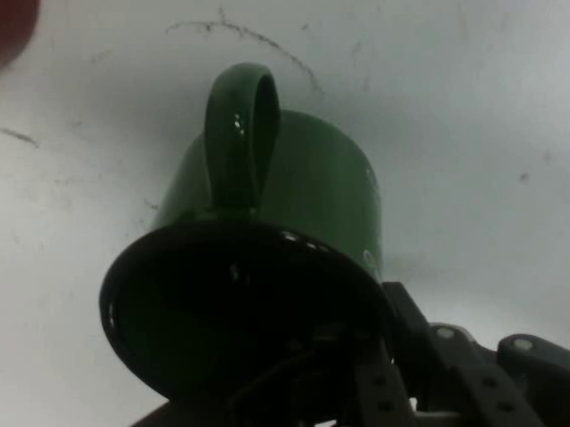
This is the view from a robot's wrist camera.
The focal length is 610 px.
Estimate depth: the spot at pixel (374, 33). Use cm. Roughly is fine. 23cm
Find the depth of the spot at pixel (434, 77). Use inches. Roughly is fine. 9in
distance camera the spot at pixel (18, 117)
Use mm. 275mm
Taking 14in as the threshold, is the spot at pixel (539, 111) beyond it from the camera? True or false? false
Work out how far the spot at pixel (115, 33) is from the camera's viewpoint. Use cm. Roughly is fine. 25cm
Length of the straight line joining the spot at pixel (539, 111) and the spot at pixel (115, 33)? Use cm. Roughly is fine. 17cm
